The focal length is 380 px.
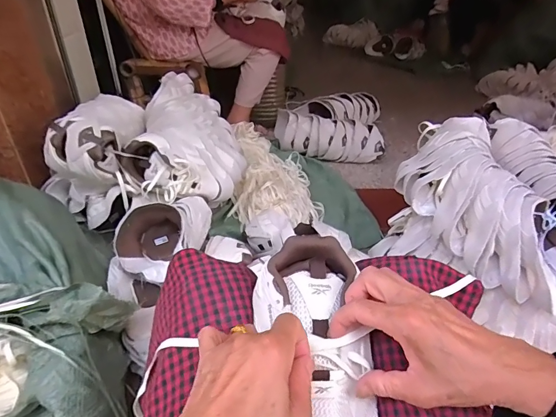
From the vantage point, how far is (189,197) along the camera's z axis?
34.61 inches

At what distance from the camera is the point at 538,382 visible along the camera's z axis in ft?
0.838

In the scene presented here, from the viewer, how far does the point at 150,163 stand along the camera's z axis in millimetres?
849

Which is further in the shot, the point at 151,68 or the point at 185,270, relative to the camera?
the point at 151,68

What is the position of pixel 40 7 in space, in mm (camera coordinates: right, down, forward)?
(-553, -471, 933)

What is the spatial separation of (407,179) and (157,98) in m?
0.688

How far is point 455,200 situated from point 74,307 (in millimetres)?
631

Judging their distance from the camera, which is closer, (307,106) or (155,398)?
(155,398)

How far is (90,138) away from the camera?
766 millimetres

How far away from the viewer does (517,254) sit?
594 mm

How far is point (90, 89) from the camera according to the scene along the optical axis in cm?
129.8

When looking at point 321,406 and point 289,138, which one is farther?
point 289,138

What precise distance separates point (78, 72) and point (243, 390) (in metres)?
1.301

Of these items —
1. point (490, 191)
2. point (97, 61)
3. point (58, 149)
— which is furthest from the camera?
point (97, 61)

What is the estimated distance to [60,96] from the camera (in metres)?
1.046

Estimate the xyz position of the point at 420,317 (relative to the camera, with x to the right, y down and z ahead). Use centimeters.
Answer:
(11.0, 8.4, 28.6)

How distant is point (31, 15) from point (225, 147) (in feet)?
1.730

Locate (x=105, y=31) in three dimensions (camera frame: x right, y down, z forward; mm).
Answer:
(-568, -586, 1306)

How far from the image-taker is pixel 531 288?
61.3 centimetres

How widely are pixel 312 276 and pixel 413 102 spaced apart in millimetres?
2168

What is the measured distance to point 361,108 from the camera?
1.503m

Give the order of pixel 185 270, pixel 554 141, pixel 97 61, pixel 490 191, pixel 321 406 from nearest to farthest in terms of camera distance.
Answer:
pixel 321 406 < pixel 185 270 < pixel 490 191 < pixel 554 141 < pixel 97 61

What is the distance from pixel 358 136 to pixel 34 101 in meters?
0.926
